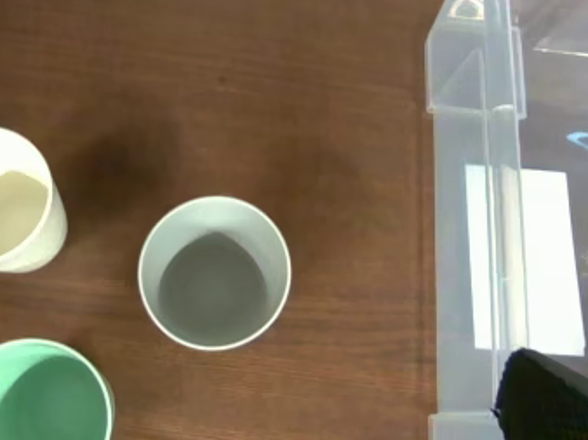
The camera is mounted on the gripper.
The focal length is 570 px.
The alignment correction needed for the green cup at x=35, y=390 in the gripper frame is 12.0 cm to the left and 18.5 cm down.
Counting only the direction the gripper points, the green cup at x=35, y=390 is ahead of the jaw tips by 17.5 cm.
